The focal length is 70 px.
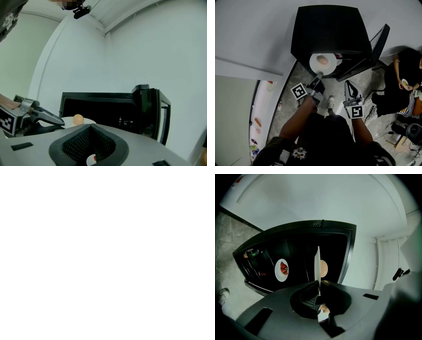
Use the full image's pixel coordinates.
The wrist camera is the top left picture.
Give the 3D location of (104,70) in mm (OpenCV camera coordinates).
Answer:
(18, -223, 1197)

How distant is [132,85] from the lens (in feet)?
2.863

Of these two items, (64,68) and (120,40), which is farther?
(120,40)

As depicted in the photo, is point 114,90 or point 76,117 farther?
point 114,90

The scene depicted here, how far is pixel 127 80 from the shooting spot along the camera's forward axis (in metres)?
0.932

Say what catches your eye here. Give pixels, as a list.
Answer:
- plate [85,122]
- open black fridge [103,105]

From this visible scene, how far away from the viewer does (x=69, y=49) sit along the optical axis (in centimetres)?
80.5

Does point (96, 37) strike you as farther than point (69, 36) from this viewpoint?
Yes

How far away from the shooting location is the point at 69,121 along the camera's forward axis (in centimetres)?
20.7

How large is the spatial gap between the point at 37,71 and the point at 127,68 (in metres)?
1.137

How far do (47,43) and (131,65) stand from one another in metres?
1.154

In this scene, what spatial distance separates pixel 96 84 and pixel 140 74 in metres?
0.625

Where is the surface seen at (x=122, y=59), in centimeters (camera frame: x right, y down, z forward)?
(31.8, -37.7, 106.0)

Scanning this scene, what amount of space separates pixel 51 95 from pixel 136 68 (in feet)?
3.606

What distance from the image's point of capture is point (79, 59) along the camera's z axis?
0.883m

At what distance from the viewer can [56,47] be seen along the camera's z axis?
0.683 m

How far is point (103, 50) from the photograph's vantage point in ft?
4.321

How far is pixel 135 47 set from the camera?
952 mm
